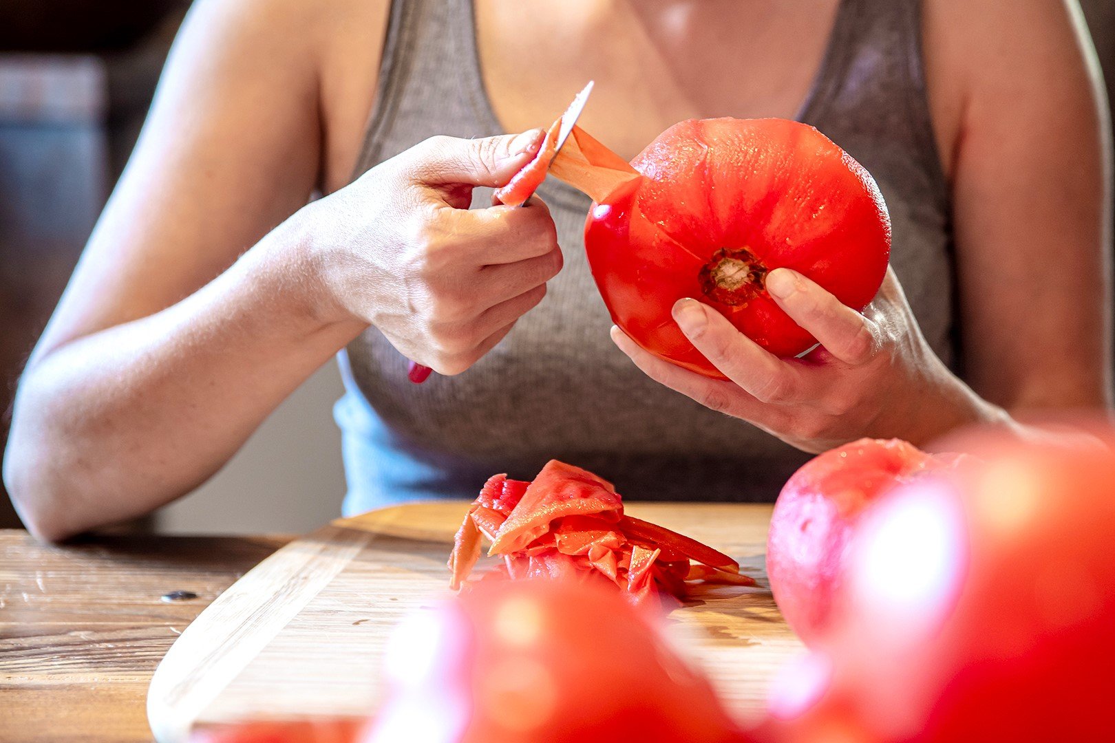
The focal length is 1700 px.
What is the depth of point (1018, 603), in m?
0.431
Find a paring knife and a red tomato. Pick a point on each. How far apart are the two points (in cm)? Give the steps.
Paring knife: pixel (557, 147), depth: about 74.2 cm
Red tomato: pixel (736, 230), depth: about 77.0 cm
Difference across the image: about 8.7 cm
Depth difference = 77.0 - 74.2 = 2.8 cm
Distance = sqrt(difference across the image^2 + depth difference^2) = sqrt(8.7^2 + 2.8^2) = 9.1 cm
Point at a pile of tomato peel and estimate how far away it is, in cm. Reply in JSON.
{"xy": [581, 540], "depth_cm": 80.1}
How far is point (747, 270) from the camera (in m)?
0.785
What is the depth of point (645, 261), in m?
0.774
